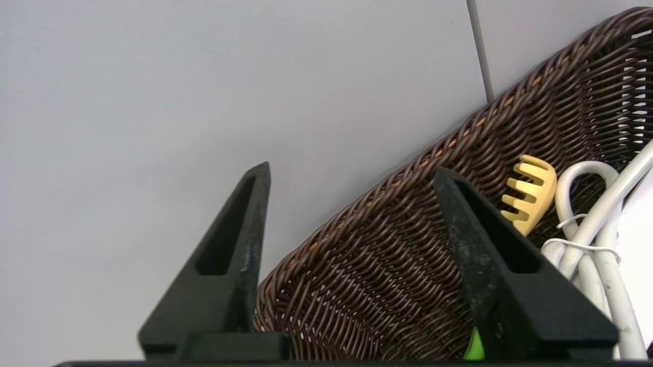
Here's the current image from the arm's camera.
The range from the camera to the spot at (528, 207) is 193 millimetres.
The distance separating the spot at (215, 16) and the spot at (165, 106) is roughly 45 millimetres.
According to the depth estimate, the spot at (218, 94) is 151 millimetres from the camera.
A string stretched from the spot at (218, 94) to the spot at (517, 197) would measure 188 millimetres.
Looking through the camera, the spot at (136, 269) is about 194 millimetres away.
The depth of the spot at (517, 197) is 209 millimetres.
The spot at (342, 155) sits 192 millimetres from the camera.
